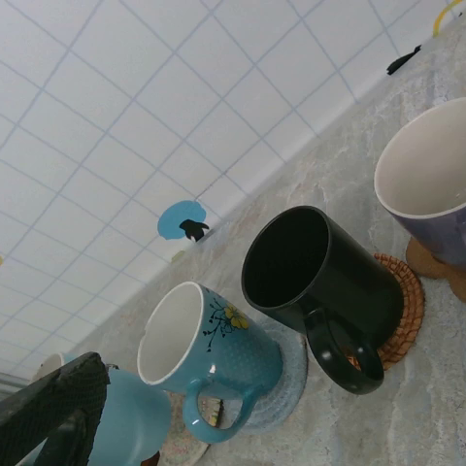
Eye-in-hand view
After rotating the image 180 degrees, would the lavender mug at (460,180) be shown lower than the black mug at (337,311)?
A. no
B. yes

B. yes

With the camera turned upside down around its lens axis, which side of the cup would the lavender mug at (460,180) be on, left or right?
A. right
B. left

B. left

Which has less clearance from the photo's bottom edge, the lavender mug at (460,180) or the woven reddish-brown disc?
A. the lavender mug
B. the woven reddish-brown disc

B. the woven reddish-brown disc

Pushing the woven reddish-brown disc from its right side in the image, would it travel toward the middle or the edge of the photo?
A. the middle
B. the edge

A. the middle

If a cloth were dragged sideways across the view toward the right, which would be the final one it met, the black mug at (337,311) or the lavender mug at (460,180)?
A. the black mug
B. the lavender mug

B. the lavender mug

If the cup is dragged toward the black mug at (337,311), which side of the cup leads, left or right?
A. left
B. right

B. right

